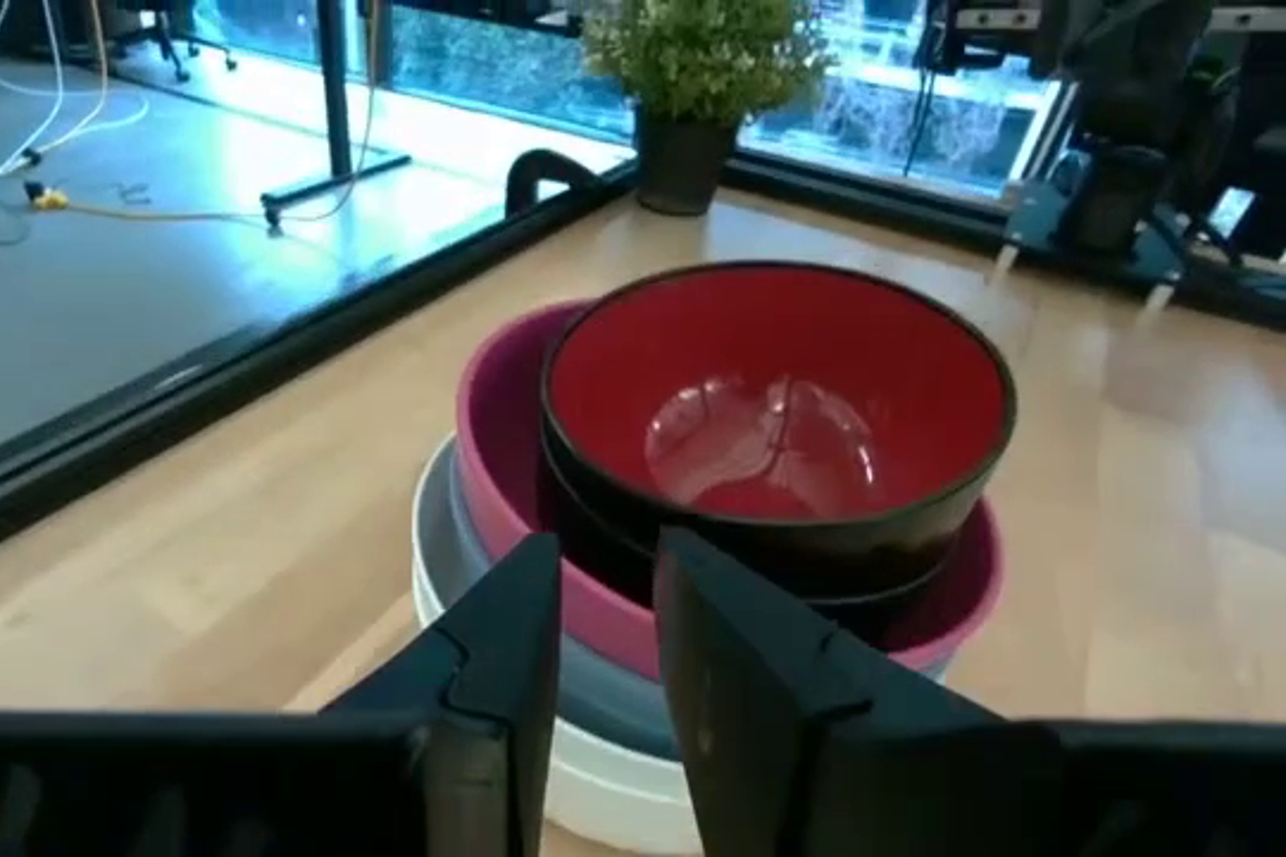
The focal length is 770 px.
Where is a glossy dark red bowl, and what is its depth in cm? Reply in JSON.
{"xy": [777, 401], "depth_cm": 24.3}
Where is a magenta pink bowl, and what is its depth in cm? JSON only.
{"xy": [608, 622], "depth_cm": 16.5}
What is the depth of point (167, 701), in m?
0.252
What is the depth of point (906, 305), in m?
0.213
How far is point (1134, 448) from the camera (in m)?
0.414
